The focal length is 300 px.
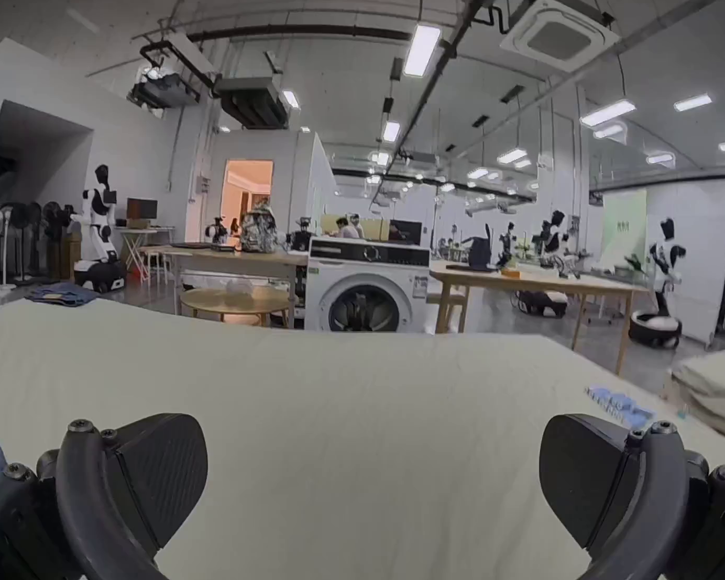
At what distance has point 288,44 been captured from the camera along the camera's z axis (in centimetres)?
507.6

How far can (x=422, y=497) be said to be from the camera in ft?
1.05

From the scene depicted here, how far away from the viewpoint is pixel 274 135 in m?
5.84

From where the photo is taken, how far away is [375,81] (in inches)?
265.29

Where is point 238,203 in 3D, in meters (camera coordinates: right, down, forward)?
(-2.987, -2.027, 6.556)

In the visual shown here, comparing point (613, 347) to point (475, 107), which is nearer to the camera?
point (613, 347)

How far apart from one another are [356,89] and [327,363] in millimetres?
8791

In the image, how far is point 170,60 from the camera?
3.64m

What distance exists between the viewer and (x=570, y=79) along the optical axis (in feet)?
11.78

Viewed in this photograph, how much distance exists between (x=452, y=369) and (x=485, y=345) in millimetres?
244

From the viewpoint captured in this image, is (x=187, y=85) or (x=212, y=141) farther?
(x=212, y=141)

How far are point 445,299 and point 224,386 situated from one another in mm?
1245

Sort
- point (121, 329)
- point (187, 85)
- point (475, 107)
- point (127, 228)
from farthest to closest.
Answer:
point (475, 107) → point (187, 85) → point (127, 228) → point (121, 329)

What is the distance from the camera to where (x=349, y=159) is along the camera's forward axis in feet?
28.13

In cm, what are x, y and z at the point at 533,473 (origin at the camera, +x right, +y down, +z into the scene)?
(24.8, 27.7, 34.1)

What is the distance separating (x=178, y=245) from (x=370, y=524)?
1841 millimetres

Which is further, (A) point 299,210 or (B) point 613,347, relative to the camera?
(A) point 299,210

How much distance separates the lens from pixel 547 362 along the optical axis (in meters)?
0.77

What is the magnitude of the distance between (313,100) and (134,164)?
579.4 centimetres

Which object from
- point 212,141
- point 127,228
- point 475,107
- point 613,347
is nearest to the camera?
point 613,347

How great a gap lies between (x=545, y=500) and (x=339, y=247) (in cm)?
126.5

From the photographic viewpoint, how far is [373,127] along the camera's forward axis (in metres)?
8.41

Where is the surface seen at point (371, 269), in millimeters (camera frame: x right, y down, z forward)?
(41, -96, 1413)
